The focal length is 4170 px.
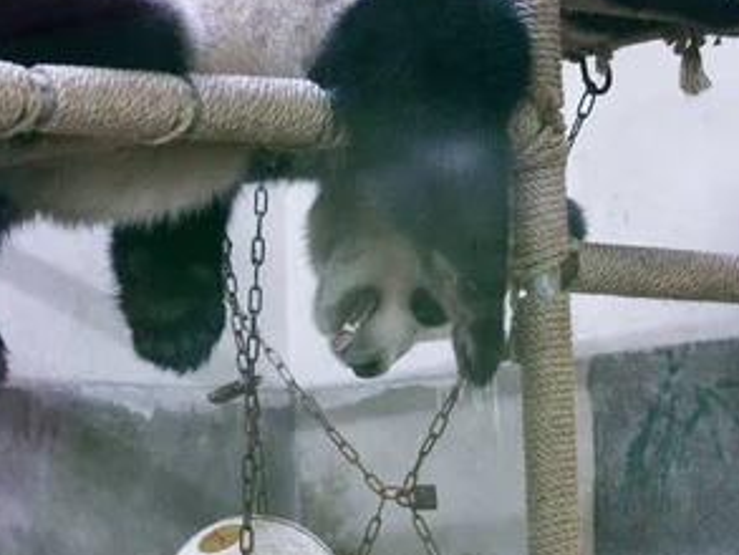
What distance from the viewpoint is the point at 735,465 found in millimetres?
7177

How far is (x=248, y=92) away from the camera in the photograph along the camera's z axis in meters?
4.65

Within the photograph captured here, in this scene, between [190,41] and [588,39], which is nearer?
[190,41]

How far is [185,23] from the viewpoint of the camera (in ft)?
16.7

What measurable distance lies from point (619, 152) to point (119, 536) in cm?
120

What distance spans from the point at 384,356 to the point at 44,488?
1.84 metres

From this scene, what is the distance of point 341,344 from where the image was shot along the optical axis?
597cm

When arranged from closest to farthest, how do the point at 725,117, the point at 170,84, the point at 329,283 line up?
the point at 170,84
the point at 329,283
the point at 725,117

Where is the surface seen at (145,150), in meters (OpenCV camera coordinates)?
(-0.29, -0.16, 5.40)

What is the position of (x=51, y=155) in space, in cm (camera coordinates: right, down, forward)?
(-38, -15, 501)

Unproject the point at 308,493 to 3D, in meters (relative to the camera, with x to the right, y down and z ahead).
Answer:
(-0.13, 0.45, 8.64)

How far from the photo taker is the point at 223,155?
546 cm

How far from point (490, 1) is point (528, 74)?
10 centimetres

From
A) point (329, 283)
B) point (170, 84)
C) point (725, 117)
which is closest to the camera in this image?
point (170, 84)

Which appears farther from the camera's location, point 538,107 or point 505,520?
point 505,520

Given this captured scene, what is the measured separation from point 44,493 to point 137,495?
409mm

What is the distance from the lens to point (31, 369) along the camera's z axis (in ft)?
25.2

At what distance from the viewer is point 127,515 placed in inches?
314

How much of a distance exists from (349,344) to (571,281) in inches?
40.1

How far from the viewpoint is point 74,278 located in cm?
788

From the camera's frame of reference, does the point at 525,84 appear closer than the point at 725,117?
Yes

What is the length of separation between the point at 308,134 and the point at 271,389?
12.9 feet

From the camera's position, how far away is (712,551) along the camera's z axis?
721cm
